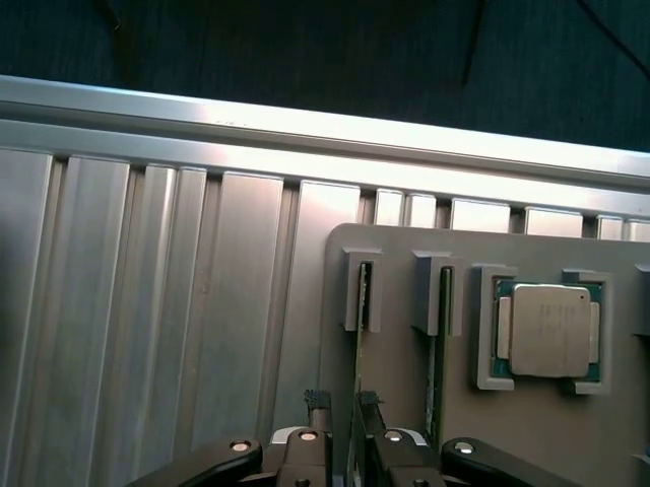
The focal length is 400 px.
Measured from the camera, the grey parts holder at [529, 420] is 20 cm away.
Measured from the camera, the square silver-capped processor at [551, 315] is 19 cm away.
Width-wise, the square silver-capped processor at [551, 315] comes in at 4 cm.
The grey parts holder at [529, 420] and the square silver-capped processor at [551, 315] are 6 cm apart.
